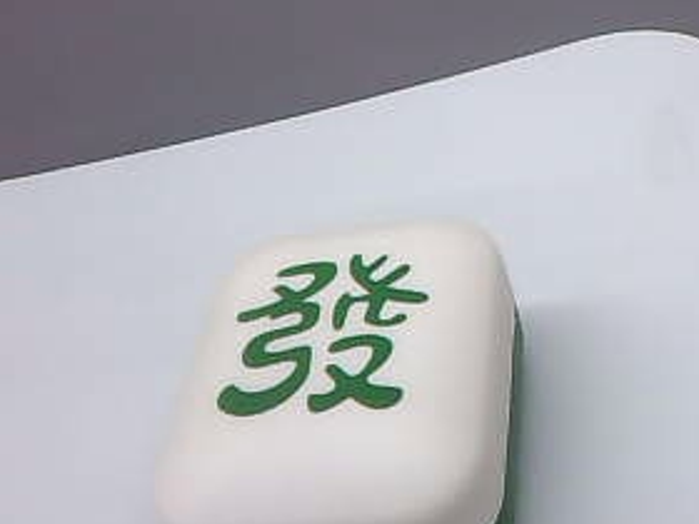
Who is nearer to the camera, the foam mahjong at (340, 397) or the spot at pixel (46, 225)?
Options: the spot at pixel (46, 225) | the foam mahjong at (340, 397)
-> the foam mahjong at (340, 397)
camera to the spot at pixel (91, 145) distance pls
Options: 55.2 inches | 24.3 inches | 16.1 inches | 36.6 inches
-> 36.6 inches
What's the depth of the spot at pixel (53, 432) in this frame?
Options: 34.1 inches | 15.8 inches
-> 15.8 inches
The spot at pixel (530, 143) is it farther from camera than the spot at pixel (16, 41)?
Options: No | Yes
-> No
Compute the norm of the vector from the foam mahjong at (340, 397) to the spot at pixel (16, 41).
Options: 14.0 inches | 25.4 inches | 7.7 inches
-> 25.4 inches
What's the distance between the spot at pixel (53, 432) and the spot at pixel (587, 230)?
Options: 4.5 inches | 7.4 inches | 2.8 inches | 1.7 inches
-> 7.4 inches
